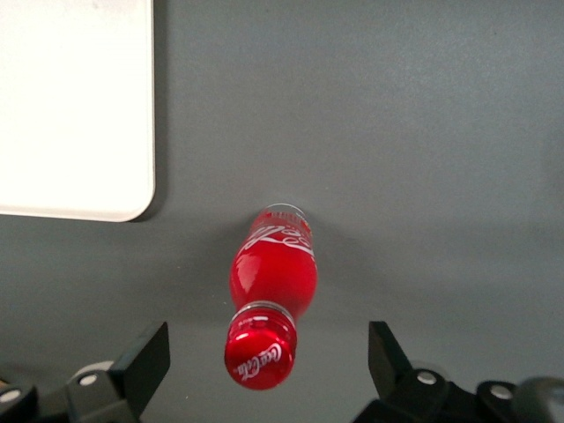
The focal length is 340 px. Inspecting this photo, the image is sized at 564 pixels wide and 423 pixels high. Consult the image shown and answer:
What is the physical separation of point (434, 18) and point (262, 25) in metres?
0.139

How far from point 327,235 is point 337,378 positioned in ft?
0.486

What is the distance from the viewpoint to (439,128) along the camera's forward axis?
0.288 m

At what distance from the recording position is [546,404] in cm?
29.7

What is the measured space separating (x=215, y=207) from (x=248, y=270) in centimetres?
13.7

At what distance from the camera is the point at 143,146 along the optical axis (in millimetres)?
292

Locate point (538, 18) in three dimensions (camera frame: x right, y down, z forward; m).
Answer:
(0.202, -0.155, 0.270)

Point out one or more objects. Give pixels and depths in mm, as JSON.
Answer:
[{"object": "bottle", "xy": [274, 263], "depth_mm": 177}]

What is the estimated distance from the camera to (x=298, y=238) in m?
0.208

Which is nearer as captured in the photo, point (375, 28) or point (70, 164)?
point (375, 28)

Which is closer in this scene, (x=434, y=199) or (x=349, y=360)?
(x=434, y=199)

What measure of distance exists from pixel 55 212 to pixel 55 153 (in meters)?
0.053

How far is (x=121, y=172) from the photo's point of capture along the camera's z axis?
11.69 inches

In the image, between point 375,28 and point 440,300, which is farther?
point 440,300

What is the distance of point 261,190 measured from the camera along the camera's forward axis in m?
0.300

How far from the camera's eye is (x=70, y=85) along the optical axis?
28.4 cm

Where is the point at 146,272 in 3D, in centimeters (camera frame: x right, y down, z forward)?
(-13.1, 5.7, 31.7)

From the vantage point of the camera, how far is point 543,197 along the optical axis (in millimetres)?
298
